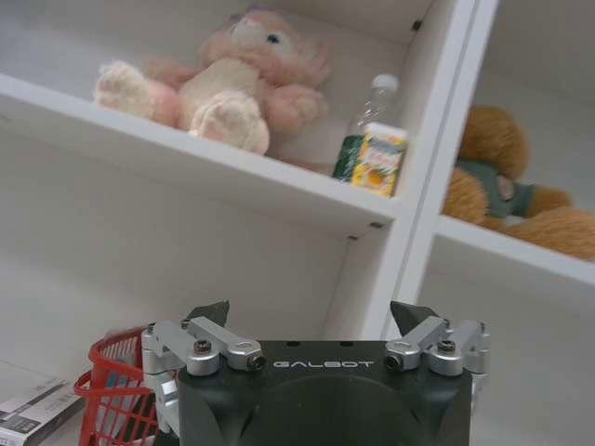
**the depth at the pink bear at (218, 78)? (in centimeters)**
45.3 cm.

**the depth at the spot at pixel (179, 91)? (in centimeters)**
45.8 cm.

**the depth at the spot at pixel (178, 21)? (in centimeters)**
60.2 cm.

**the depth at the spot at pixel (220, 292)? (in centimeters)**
54.6 cm.

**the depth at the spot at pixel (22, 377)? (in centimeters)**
50.1 cm.

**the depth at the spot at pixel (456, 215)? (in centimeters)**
35.9 cm.

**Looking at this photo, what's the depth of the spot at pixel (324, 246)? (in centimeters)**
55.8 cm.

